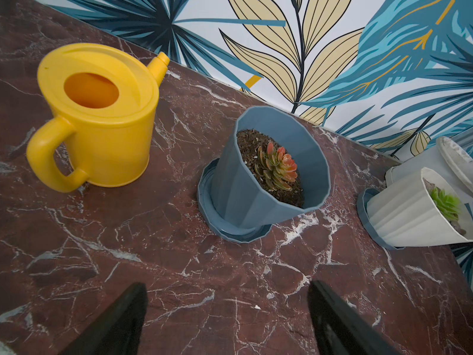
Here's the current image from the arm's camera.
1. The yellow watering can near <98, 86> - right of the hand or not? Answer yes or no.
No
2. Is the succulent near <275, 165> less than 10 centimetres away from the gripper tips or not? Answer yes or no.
No
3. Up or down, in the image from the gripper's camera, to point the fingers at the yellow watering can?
up
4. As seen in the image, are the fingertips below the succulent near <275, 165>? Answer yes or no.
Yes
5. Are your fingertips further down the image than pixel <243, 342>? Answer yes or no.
No
